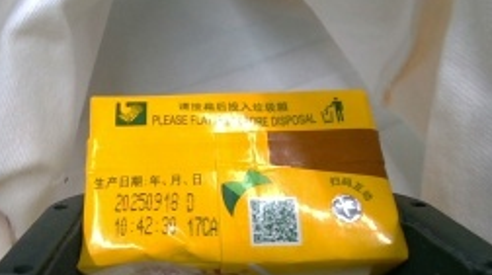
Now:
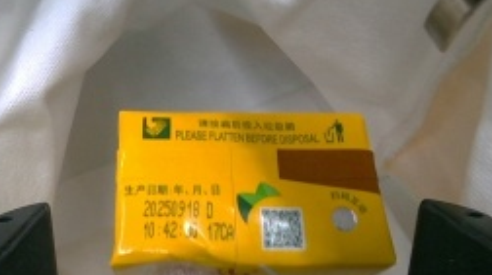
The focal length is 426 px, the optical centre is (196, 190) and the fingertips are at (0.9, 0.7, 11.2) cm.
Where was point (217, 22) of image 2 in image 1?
out of view
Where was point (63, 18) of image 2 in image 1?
out of view
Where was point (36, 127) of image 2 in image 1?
[56, 39]
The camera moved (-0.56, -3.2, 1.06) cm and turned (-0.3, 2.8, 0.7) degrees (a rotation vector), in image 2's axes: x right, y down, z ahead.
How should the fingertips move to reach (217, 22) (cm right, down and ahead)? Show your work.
In image 1: out of view, so can't triangulate
Estimated depth ≈ 25.9 cm
Right of the camera = (x - centre x) × depth / focal length = (217 - 196) × 25.9 / 426 = 1.3 cm
Down from the camera = (y - centre y) × depth / focal length = (22 - 190) × 25.9 / 426 = -10.2 cm
Offset = (right, down, depth) - fingertips = (1.3, -10.2, 25.9) - (0.9, 0.7, 11.2) = (0.4, -10.9, 14.7) cm
Would the fingertips close on that exact spot? no
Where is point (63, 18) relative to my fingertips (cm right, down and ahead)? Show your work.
In image 1: out of view, so can't triangulate
Estimated depth ≈ 13.2 cm
Right of the camera = (x - centre x) × depth / focal length = (63 - 196) × 13.2 / 426 = -4.1 cm
Down from the camera = (y - centre y) × depth / focal length = (18 - 190) × 13.2 / 426 = -5.3 cm
Offset = (right, down, depth) - fingertips = (-4.1, -5.3, 13.2) - (0.9, 0.7, 11.2) = (-5.0, -6.0, 2.0) cm
Would the fingertips close on that exact spot? no
